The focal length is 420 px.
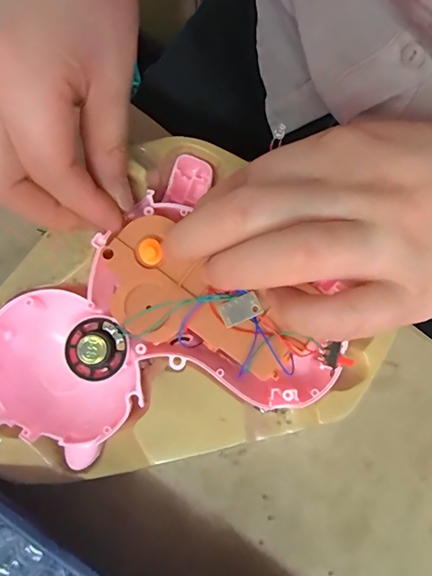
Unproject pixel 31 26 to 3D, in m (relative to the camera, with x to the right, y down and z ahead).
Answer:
(-0.060, -0.086, 0.138)

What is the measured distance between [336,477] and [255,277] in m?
0.153

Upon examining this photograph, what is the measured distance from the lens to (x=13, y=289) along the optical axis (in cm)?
19.3

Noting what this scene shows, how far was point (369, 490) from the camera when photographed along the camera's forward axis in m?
0.221

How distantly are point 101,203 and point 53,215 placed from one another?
2.0cm

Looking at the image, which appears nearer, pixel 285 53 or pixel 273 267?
pixel 273 267

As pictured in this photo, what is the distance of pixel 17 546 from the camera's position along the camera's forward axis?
19.4 cm

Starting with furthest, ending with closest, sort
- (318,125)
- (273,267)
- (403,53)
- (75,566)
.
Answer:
1. (318,125)
2. (403,53)
3. (75,566)
4. (273,267)

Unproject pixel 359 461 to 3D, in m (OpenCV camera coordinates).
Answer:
(0.076, 0.092, 0.225)

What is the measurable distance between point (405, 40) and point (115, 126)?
0.150m

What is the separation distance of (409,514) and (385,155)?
0.604 feet

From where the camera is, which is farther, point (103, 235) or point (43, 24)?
point (103, 235)

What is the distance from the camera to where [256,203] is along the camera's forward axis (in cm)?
12.7

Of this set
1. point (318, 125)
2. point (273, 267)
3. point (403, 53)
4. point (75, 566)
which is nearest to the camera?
point (273, 267)

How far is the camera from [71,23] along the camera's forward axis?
0.145 m

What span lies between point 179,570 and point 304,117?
0.270 meters

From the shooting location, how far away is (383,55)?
0.705 ft

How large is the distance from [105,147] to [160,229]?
4.0 cm

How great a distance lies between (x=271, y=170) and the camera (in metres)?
0.149

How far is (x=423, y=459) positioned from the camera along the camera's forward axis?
0.222 metres

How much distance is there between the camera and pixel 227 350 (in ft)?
0.563

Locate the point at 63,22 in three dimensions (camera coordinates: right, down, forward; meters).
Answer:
(-0.052, -0.090, 0.144)

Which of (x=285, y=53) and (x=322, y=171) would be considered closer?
(x=322, y=171)
